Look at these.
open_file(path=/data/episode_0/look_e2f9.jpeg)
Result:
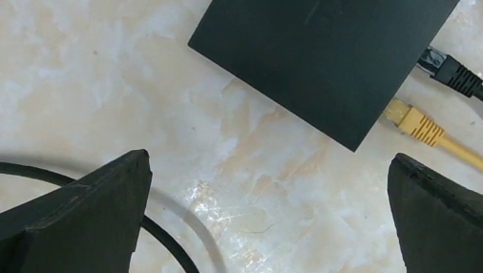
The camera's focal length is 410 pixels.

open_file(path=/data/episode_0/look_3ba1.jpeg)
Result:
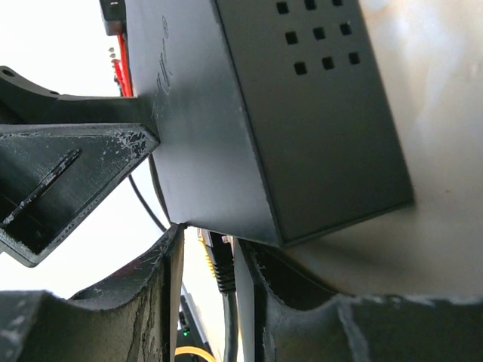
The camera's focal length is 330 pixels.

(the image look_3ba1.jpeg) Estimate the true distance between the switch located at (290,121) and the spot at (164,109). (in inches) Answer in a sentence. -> The Euclidean distance from the switch located at (290,121) to the spot at (164,109) measures 3.0 inches.
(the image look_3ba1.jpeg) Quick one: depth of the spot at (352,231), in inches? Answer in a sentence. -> The spot at (352,231) has a depth from the camera of 2.9 inches.
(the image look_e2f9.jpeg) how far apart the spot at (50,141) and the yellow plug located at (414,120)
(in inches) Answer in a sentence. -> The distance separating the spot at (50,141) and the yellow plug located at (414,120) is roughly 8.3 inches.
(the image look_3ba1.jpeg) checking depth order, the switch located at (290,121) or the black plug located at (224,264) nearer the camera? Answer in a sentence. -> From the camera's viewpoint, the closer of the switch located at (290,121) and the black plug located at (224,264) is the switch.
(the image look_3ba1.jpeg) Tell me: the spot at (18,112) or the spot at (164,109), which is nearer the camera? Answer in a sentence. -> The nearer to the camera, of the spot at (18,112) and the spot at (164,109), is the spot at (164,109).
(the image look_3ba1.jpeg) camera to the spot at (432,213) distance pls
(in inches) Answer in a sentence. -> The camera sees the spot at (432,213) at a depth of 2.1 inches.
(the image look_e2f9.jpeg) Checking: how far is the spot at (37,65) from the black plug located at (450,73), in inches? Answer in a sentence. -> Between the spot at (37,65) and the black plug located at (450,73), the distance is 9.1 inches.
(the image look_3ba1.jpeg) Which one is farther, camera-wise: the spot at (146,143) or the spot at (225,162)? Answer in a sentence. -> Between the spot at (146,143) and the spot at (225,162), the greater distance from the camera belongs to the spot at (146,143).
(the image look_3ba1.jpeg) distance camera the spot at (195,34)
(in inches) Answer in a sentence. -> In camera coordinates, the spot at (195,34) has a depth of 2.4 inches.
